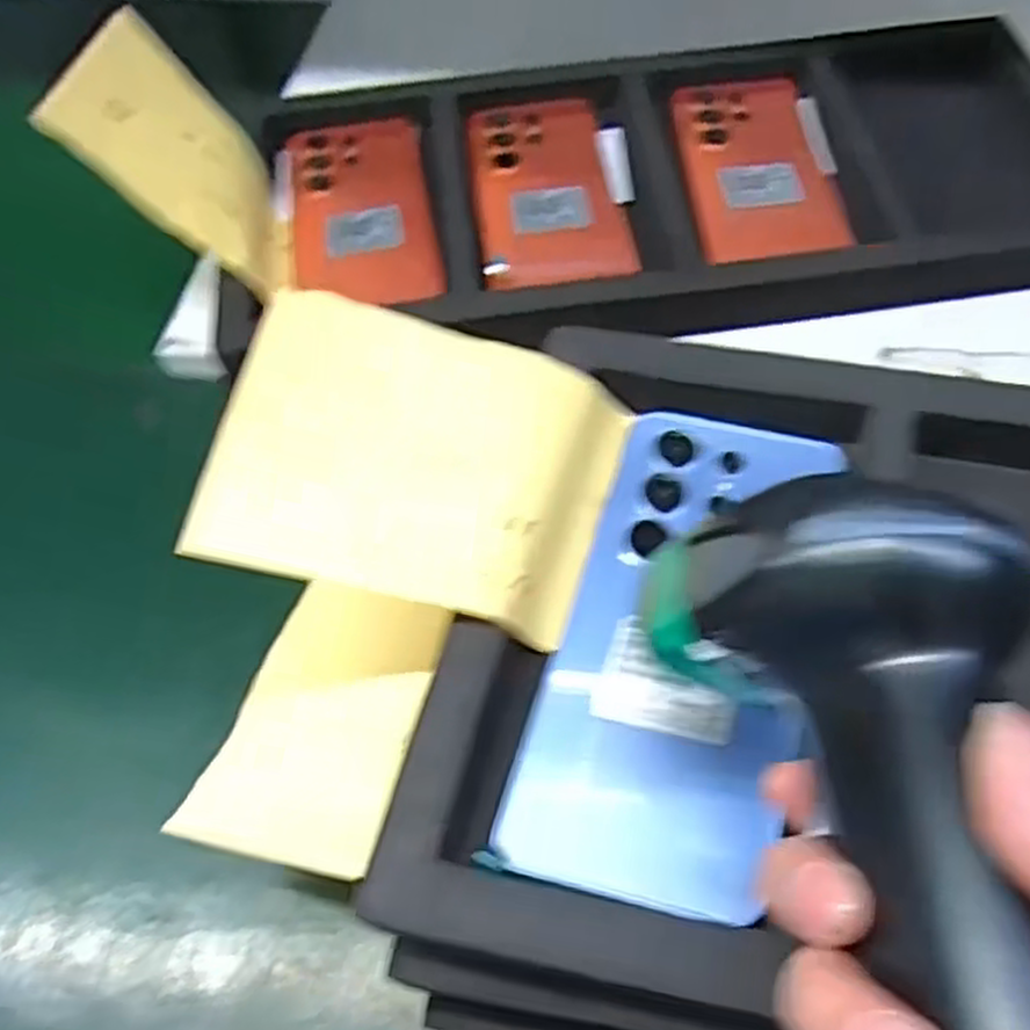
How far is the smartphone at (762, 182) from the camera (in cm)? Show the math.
Edge pixels: (740, 81), (781, 258)
Actual size across the view ~ 10.6 cm
Apparent size = sqrt((781 - 740)**2 + (258 - 81)**2) = 182 px
Focal length ~ 910 px
Distance from the camera = focal length * actual size / apparent size = 910 * 10.6 / 182 = 53.0 cm
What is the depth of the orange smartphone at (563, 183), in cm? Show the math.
Edge pixels: (543, 100), (568, 284)
Actual size across the view ~ 10.6 cm
Apparent size = sqrt((568 - 543)**2 + (284 - 100)**2) = 186 px
Distance from the camera = focal length * actual size / apparent size = 910 * 10.6 / 186 = 51.9 cm
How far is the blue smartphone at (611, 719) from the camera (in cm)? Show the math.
Edge pixels: (733, 424), (614, 901)
Actual size across the view ~ 15.7 cm
Apparent size = sqrt((733 - 614)**2 + (901 - 424)**2) = 492 px
Distance from the camera = focal length * actual size / apparent size = 910 * 15.7 / 492 = 29.0 cm
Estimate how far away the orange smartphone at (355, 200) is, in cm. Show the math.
Edge pixels: (375, 120), (375, 305)
Actual size across the view ~ 10.4 cm
Apparent size = 305 - 120 = 185 px
Distance from the camera = focal length * actual size / apparent size = 910 * 10.4 / 185 = 51.2 cm
